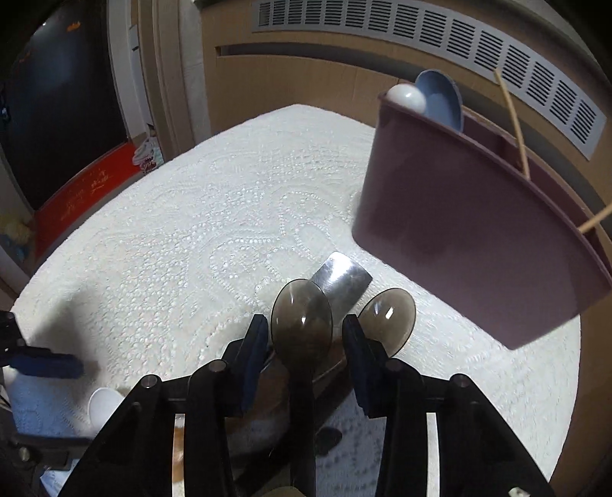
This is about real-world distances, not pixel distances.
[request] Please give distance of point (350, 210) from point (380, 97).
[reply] Around 10.5 cm
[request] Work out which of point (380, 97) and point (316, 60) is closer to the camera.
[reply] Point (380, 97)
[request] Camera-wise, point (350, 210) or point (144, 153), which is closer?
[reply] Point (350, 210)
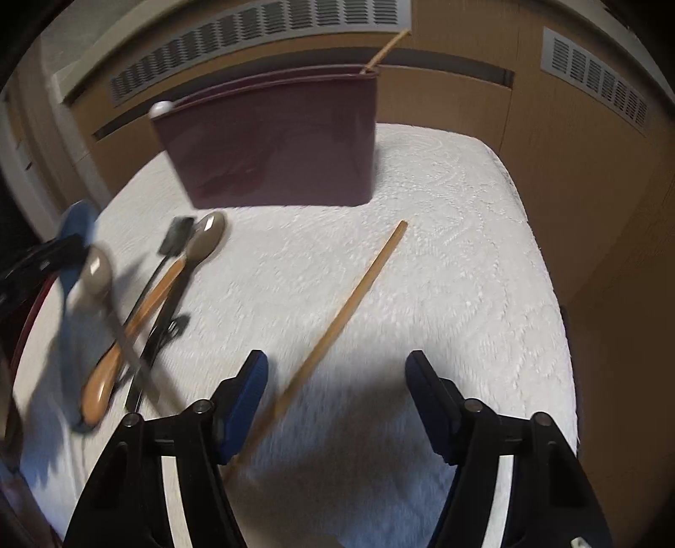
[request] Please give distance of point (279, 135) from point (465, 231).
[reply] Around 15.1 cm
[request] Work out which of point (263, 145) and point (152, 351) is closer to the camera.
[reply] Point (152, 351)
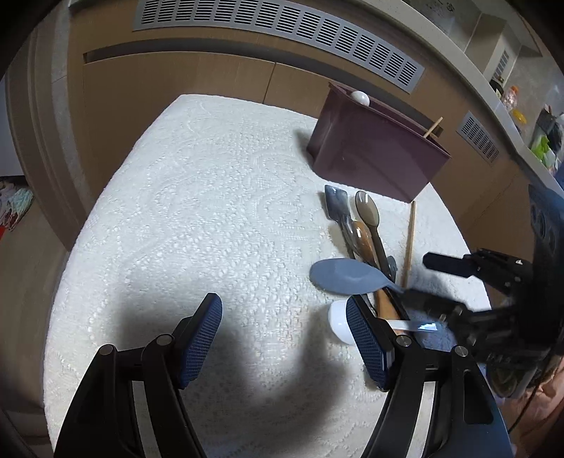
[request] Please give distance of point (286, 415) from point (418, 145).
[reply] Around 29.4 cm
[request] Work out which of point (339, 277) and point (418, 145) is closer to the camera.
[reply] Point (339, 277)
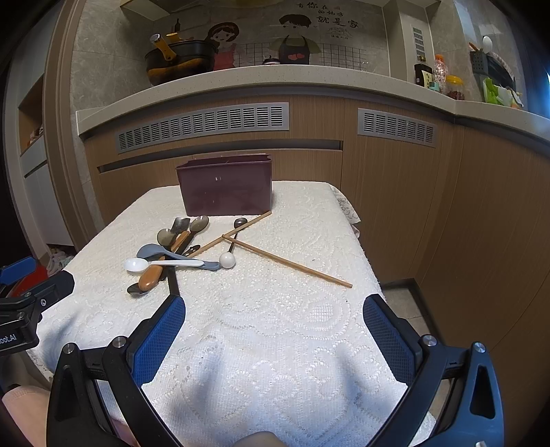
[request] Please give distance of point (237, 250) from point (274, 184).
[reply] Around 30.8 cm
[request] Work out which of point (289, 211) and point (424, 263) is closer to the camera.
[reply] Point (289, 211)
